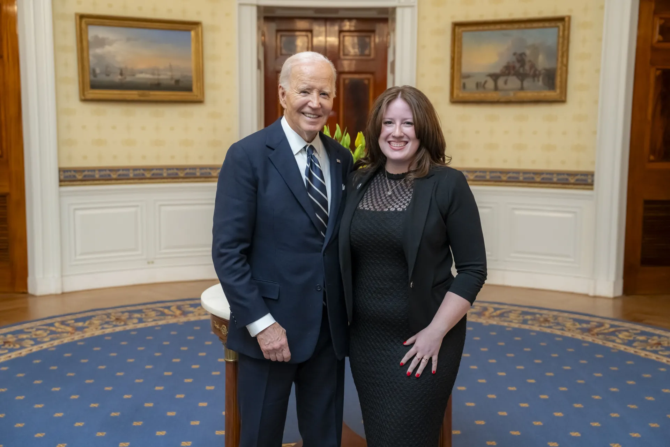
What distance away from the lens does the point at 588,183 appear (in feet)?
20.3

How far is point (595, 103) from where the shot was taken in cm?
613

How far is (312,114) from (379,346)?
78 centimetres

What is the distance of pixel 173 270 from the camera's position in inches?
261

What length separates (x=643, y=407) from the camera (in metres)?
3.64

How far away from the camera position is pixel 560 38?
6141 millimetres

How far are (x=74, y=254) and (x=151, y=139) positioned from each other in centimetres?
127

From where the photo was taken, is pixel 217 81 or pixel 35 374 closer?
pixel 35 374

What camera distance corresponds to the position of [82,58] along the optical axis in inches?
238

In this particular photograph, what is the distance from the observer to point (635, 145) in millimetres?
6152

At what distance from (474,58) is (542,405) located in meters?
3.78

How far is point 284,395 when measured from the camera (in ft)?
7.57

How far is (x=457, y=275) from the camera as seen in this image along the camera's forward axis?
217 centimetres

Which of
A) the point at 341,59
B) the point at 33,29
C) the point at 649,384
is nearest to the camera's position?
the point at 649,384

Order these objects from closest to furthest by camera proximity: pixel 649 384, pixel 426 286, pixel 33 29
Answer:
pixel 426 286
pixel 649 384
pixel 33 29

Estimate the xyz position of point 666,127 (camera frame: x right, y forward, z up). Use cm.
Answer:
(302, 618, 88)

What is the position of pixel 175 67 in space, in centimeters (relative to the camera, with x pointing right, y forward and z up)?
(-150, 638, 147)

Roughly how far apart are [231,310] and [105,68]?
4.65m

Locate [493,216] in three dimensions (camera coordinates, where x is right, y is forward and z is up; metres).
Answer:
(1.54, 6.58, 0.07)

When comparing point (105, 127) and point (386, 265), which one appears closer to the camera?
point (386, 265)

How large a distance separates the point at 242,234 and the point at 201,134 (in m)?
4.67

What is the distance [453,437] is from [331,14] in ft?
15.3

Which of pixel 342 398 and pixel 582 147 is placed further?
pixel 582 147
